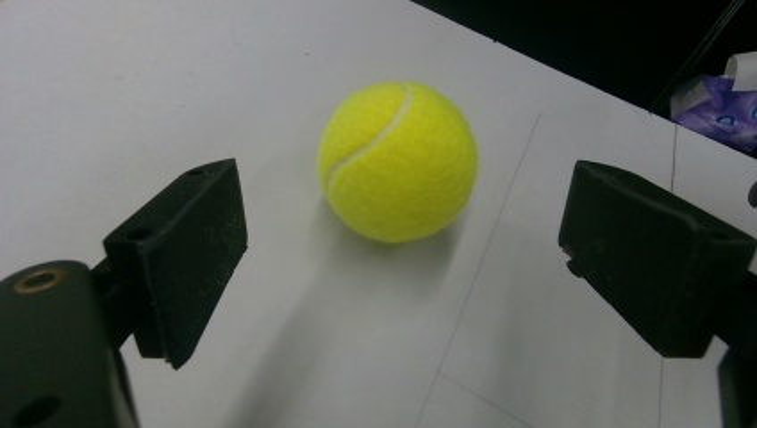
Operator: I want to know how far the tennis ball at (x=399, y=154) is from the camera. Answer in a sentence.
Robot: The camera is separated from the tennis ball at (x=399, y=154) by 13.5 cm.
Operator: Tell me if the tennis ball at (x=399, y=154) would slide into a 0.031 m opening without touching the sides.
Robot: no
